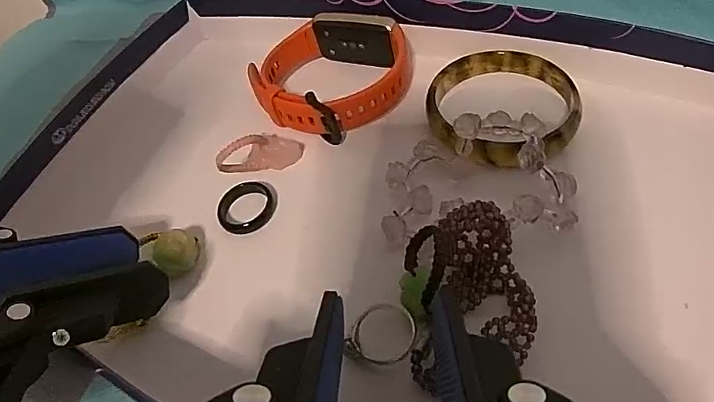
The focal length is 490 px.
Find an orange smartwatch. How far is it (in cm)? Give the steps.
Position in the image: (335, 35)
Endpoints: (270, 118), (401, 31)
Size in the image = √((401 − 270)² + (118 − 31)²) = 157 px
Actual size ≈ 6.7 cm
Depth = focal length × actual size ÷ size in the image = 490 × 6.7 ÷ 157 = 20.9 cm
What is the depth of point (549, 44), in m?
0.191
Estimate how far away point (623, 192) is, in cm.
15.6
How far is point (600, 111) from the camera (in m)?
0.181
